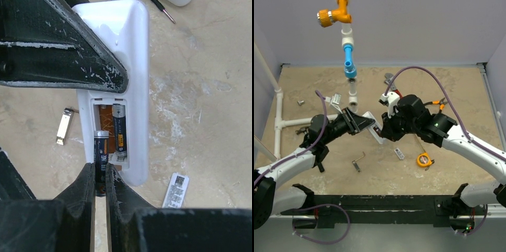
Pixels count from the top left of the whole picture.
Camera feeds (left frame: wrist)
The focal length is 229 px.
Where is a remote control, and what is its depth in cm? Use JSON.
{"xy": [135, 58], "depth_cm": 13.2}
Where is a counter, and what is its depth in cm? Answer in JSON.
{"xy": [219, 105], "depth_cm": 31.6}
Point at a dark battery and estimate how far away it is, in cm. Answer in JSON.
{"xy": [101, 157], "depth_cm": 14.0}
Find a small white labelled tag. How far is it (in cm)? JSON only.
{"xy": [176, 190], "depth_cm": 31.9}
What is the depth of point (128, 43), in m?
0.13
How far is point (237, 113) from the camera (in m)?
0.31
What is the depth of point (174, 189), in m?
0.32
